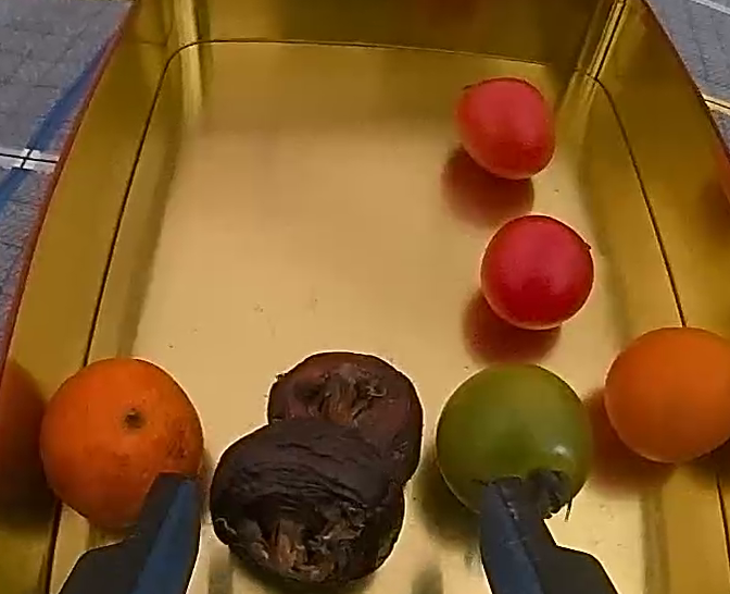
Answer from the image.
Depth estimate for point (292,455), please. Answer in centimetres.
12.3 centimetres

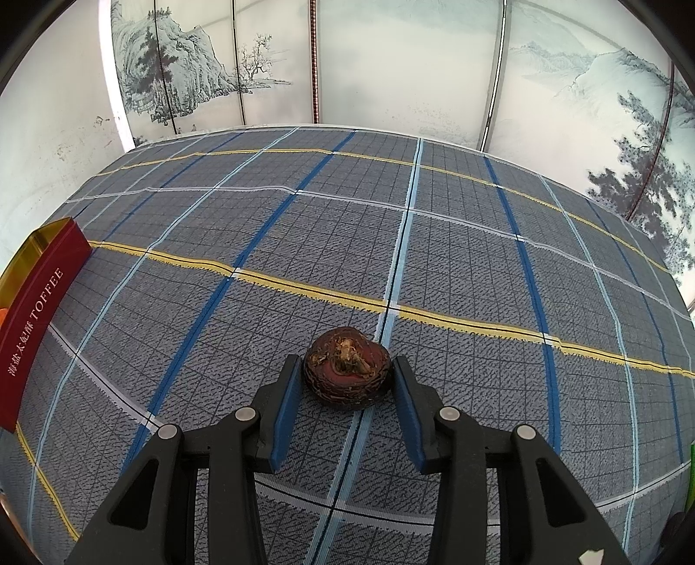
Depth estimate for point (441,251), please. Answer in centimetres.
18.3 centimetres

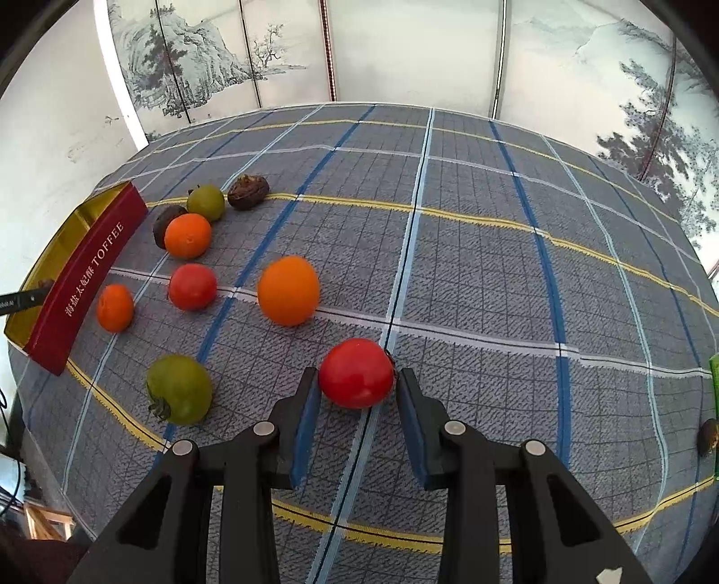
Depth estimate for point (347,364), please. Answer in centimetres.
10.8 centimetres

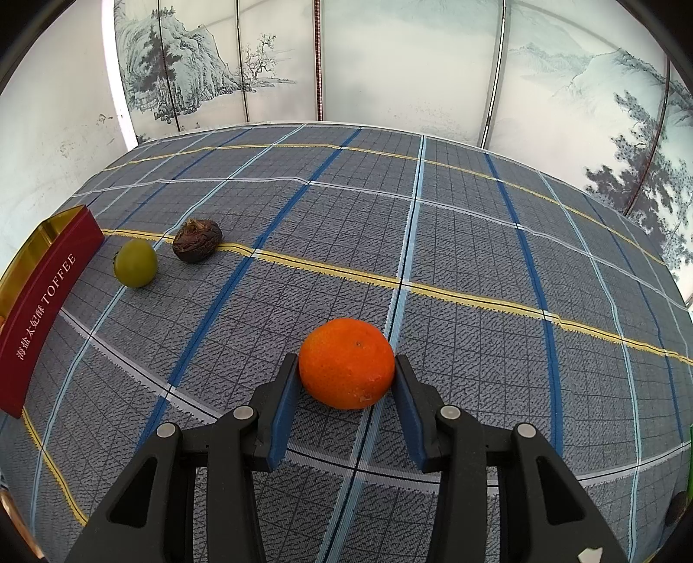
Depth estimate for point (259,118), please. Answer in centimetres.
88.0 centimetres

